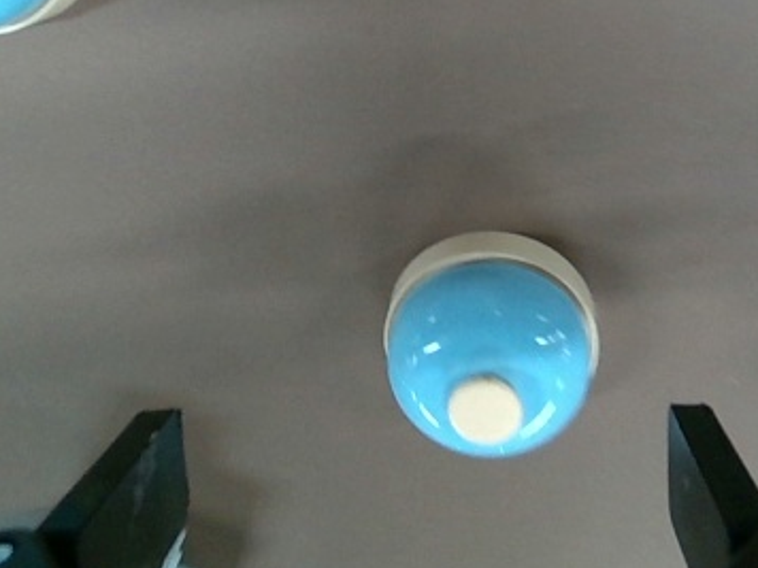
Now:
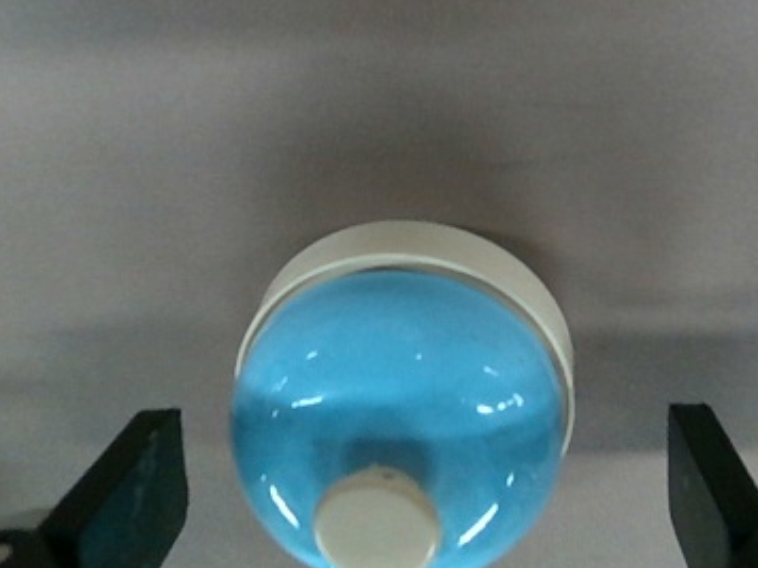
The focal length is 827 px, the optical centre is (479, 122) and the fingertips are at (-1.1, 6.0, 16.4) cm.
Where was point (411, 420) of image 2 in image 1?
[498, 350]
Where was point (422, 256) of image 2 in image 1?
[496, 252]
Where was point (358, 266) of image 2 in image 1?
[456, 263]
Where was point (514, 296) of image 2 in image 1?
[552, 272]
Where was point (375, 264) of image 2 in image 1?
[468, 260]
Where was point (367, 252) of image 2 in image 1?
[460, 253]
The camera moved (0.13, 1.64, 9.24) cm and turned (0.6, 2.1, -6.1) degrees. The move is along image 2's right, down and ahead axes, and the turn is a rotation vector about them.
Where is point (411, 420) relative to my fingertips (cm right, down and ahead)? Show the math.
Match in image 1: (498, 350)
Lens distortion: small
With the camera's turn undone = (498, 350) rotated by (-0.6, -2.1, 6.1) degrees = (443, 359)
Shift in y = 359 - 420 = -61 px
Pixels from centre = 359 - 122 = 237 px
Depth = (focal length * move down - pixels from centre * move ahead) / shift = (827 * 1.64 - 237 * 9.24) / (-61) = (1356.28 - 2189.88) / (-61) = -833.6 / (-61) = 13.7 cm
Right of the camera = (x - centre x) * depth / focal length = (411 - 479) * 13.7 / 827 = -1.1 cm
Down from the camera = (y - centre y) * depth / focal length = (420 - 122) * 13.7 / 827 = 4.9 cm
From the fingertips = (right, down, depth) - fingertips = (-1.1, 4.9, 13.7) - (-1.1, 6.0, 16.4) = (0.0, -1.1, -2.7) cm
Between the fingers? maybe
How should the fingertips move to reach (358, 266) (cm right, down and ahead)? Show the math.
Match in image 1: (456, 263)
Lens distortion: small
With the camera's turn undone = (456, 263) rotated by (-0.6, -2.1, 6.1) degrees = (410, 267)
Shift in x = 410 - 358 = 52 px
Pixels from centre = 410 - 479 = -69 px
Depth = (focal length * move right - pixels from centre * move ahead) / shift = (827 * 0.13 - (-69) * 9.24) / 52 = (107.51 - (-637.56)) / 52 = 745.07 / 52 = 14.3 cm
Right of the camera = (x - centre x) * depth / focal length = (358 - 479) * 14.3 / 827 = -2.1 cm
Down from the camera = (y - centre y) * depth / focal length = (266 - 122) * 14.3 / 827 = 2.5 cm
From the fingertips = (right, down, depth) - fingertips = (-2.1, 2.5, 14.3) - (-1.1, 6.0, 16.4) = (-1.0, -3.5, -2.1) cm
Between the fingers? no
